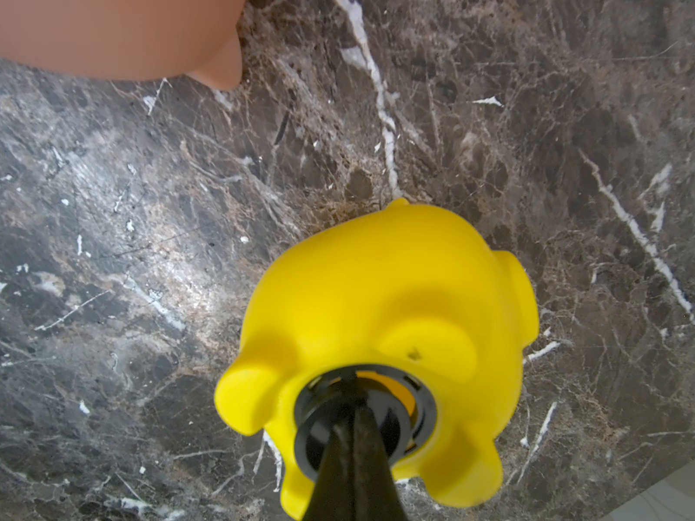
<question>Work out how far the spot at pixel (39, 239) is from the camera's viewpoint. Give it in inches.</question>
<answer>~6.0 inches.</answer>
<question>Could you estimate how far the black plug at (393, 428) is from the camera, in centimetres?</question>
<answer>~8.8 centimetres.</answer>
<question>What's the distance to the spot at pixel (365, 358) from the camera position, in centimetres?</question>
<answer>~8.3 centimetres.</answer>
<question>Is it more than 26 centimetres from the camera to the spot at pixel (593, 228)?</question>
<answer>No.</answer>
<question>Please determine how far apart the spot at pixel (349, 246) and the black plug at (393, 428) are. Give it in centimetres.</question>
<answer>~5.4 centimetres.</answer>
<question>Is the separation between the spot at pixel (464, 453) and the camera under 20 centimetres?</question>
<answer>Yes.</answer>
